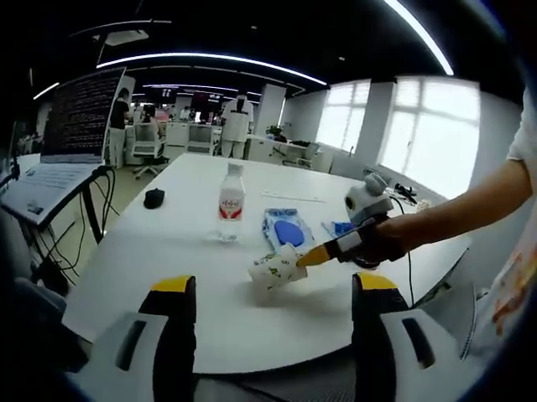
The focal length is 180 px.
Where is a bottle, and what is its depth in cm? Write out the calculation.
Location: (232, 190)
Opposite edges: (219, 201), (242, 204)
Span in the image = √((242 − 219)² + (204 − 201)²) = 23 px
True span ≈ 4.7 cm
Distance from the camera = focal length × true span ÷ span in the image = 180 × 4.7 ÷ 23 = 36.8 cm
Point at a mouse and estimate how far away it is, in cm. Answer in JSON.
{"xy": [153, 200], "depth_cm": 42.4}
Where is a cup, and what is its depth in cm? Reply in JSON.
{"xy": [273, 271], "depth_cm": 26.5}
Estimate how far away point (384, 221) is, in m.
0.24
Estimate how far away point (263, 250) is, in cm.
38.6
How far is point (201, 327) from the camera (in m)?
0.19
